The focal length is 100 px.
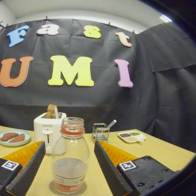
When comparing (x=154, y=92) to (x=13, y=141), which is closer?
(x=13, y=141)

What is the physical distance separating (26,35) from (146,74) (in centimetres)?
127.4

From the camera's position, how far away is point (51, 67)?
0.631m

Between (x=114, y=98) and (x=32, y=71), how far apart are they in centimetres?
65.2

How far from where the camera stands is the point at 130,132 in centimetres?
60.5

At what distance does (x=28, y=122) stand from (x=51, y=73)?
0.428 meters

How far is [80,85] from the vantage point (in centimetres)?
68.1

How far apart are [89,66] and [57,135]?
2.014 feet

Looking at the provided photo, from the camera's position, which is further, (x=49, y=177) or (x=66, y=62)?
(x=66, y=62)

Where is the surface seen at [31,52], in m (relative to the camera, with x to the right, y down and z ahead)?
(-0.499, -0.453, 0.594)

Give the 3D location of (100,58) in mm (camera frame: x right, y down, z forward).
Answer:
(41, -382, 775)

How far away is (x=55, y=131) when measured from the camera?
27.3cm

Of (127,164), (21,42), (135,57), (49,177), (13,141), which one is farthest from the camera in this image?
(135,57)

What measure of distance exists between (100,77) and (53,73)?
34.2 cm

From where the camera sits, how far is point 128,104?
0.796m

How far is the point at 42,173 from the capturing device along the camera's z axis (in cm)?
16.3

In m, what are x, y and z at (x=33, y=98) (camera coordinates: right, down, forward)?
(-0.426, 0.000, 0.558)

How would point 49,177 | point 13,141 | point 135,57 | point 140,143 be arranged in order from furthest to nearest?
point 135,57, point 140,143, point 13,141, point 49,177

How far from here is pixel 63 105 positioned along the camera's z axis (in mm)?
617

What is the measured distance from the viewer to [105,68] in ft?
2.524

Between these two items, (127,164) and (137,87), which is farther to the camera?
(137,87)

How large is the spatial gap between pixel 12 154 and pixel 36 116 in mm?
589

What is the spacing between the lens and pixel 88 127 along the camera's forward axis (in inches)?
25.99
